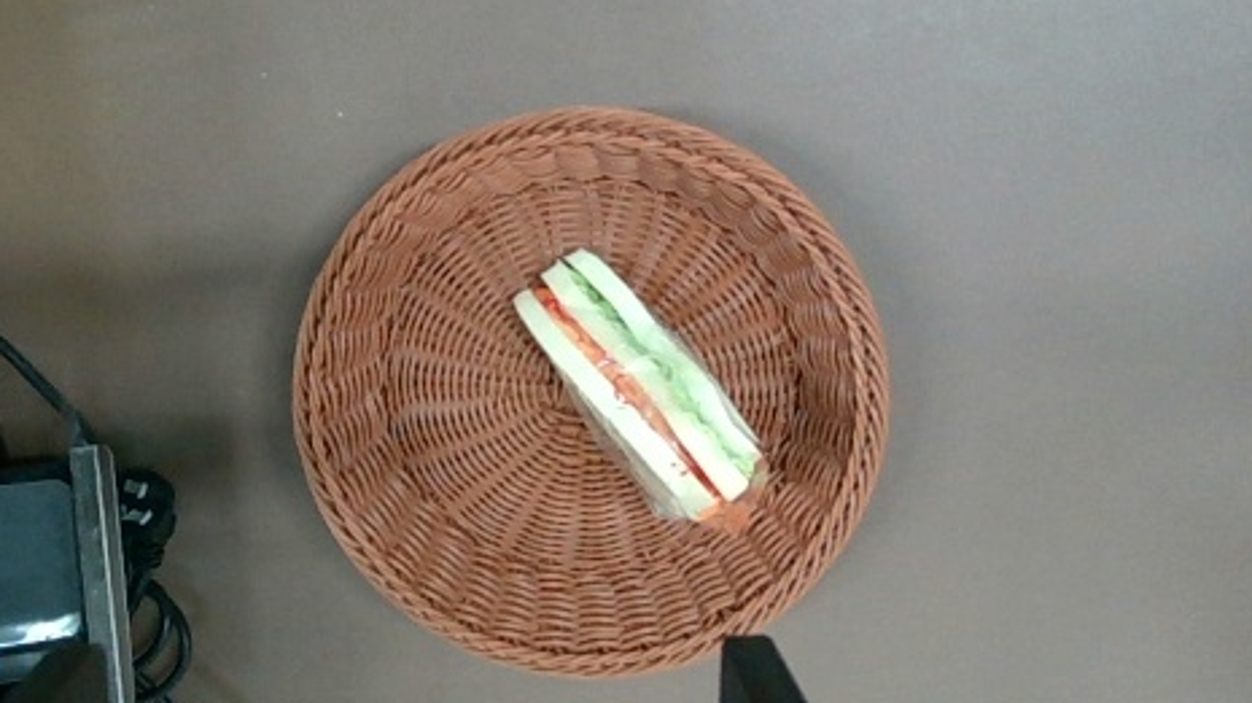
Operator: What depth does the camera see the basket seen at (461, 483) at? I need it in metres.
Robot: 0.569 m
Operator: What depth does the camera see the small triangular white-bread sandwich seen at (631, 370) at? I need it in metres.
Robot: 0.474 m
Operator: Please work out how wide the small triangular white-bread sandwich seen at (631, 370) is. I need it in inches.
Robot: 2.0 in
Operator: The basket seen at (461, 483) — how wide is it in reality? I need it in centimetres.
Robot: 28.8 cm
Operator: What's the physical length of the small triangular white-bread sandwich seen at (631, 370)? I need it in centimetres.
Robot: 14.9 cm
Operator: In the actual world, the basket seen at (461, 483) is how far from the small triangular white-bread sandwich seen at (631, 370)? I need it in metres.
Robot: 0.144 m
